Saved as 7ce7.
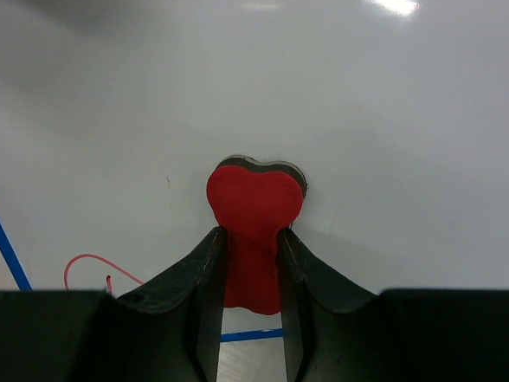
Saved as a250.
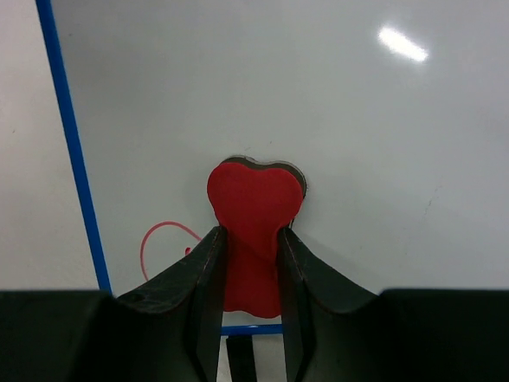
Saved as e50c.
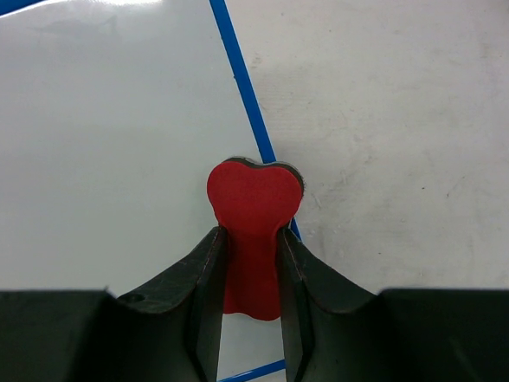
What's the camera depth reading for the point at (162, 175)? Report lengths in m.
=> 0.163
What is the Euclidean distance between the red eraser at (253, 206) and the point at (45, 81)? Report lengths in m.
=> 0.105
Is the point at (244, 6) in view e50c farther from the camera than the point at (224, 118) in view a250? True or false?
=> True
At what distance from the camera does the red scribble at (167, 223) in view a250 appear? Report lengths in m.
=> 0.166
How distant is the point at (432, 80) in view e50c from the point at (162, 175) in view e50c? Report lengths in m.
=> 0.222
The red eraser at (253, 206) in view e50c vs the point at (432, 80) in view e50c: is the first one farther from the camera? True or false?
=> False
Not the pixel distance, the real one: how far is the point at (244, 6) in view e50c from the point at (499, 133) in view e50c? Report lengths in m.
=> 0.234
